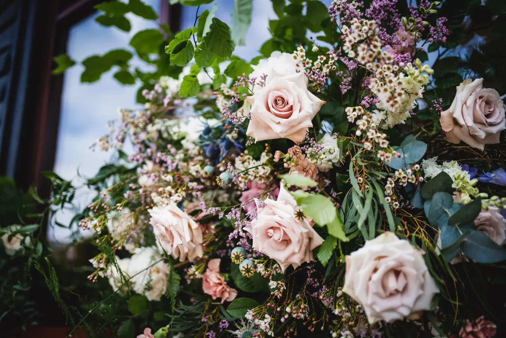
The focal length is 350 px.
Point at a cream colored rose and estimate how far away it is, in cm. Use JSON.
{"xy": [389, 279], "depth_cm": 28.1}
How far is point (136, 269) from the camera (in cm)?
50.3
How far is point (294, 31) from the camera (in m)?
0.519
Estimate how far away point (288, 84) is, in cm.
36.7
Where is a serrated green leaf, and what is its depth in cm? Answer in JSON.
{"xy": [219, 39], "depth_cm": 37.1}
